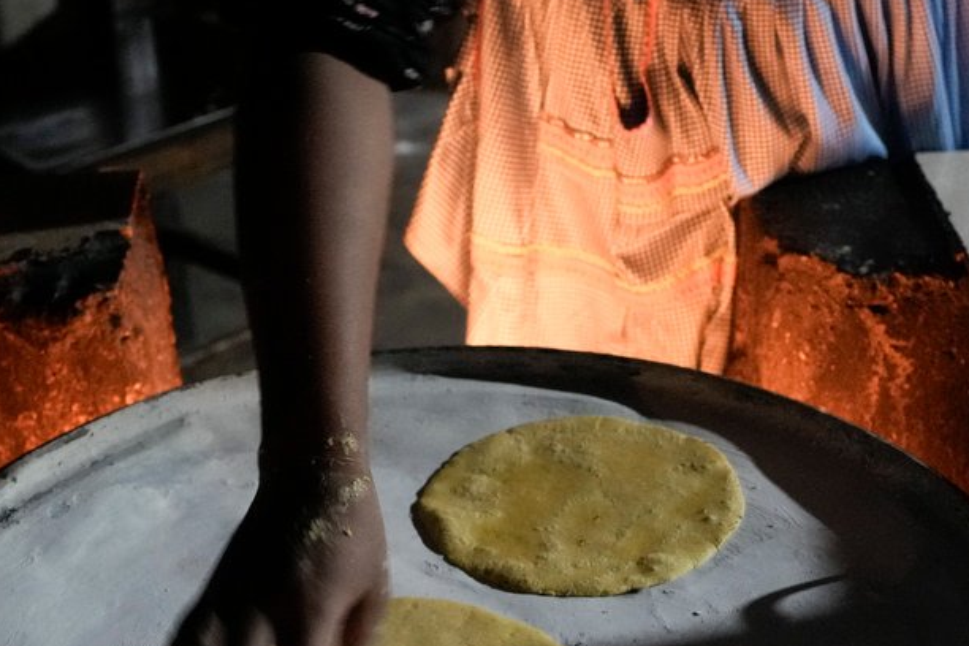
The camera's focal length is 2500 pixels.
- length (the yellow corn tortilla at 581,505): 16 cm
